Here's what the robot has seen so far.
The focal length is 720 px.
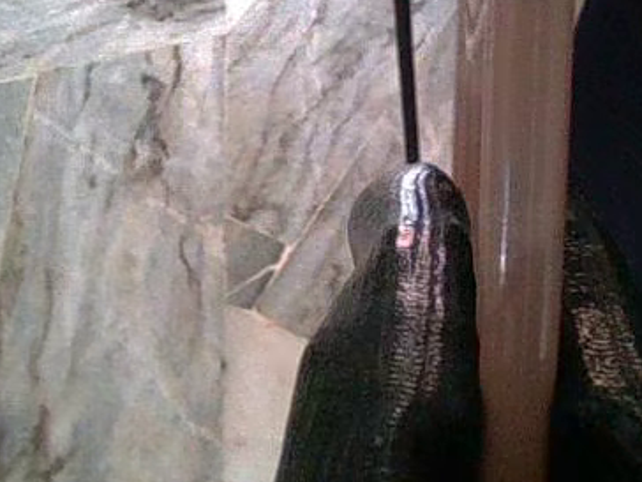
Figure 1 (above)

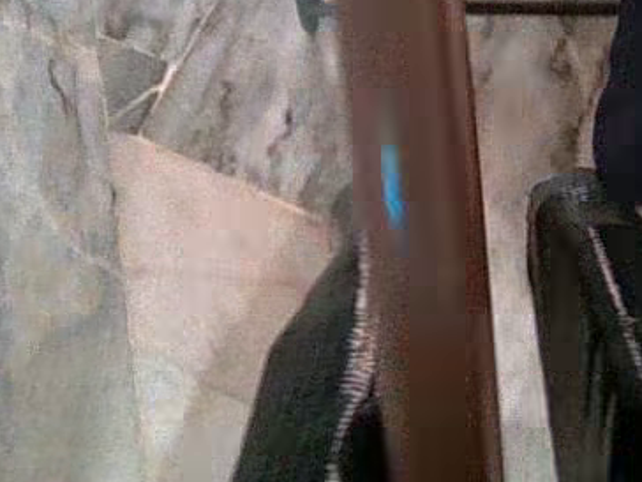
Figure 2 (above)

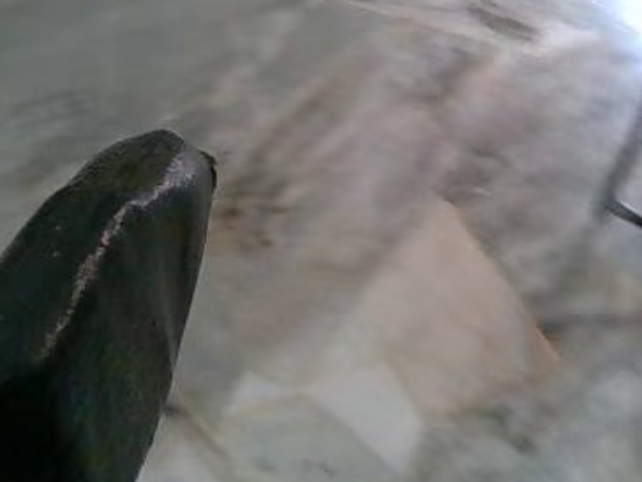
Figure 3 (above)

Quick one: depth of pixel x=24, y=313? It's roughly 0.064 metres from the lens.
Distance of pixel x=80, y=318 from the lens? It's about 0.066 metres away.
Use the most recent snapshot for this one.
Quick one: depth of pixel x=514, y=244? The camera is 1.047 metres from pixel x=514, y=244.
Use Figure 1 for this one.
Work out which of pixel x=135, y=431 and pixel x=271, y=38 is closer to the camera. Pixel x=135, y=431 is in front.
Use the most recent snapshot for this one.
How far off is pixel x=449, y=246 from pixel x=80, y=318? My estimate is 1.003 metres.
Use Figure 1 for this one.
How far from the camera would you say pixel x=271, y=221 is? About 0.952 metres from the camera.
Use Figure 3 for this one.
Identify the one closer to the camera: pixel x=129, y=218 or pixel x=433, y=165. I'd say pixel x=129, y=218.
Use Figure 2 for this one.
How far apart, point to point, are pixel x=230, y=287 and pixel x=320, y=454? ~0.738 metres
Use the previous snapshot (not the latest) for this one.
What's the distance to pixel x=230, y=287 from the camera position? 0.790 metres, roughly.
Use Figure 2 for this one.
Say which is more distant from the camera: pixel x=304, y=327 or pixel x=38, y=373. My answer is pixel x=38, y=373.
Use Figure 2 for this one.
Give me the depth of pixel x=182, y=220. The camera is 0.808 metres from pixel x=182, y=220.
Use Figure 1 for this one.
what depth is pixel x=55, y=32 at Maybe 1.180 metres.
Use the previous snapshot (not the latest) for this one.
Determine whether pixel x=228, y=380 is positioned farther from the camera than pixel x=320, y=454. yes
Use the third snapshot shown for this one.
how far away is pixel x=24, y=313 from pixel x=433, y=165 Estimated: 1.120 metres.
